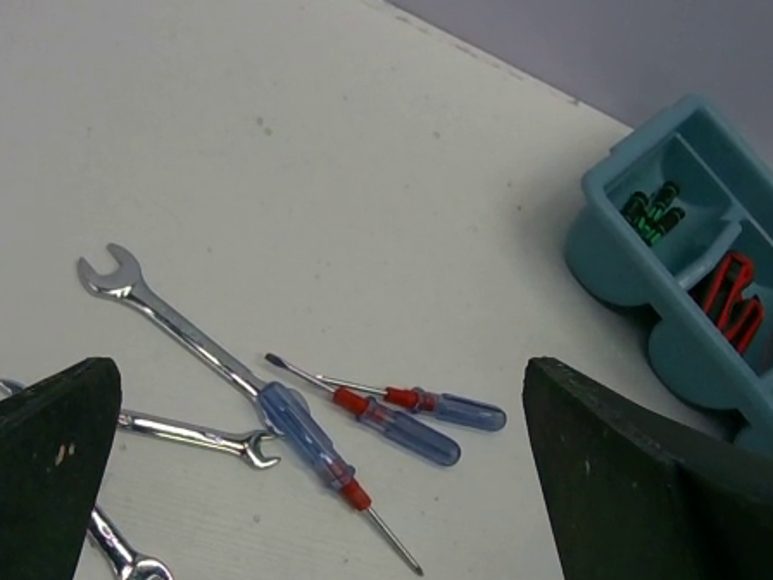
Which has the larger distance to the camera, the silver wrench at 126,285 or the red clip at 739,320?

The red clip.

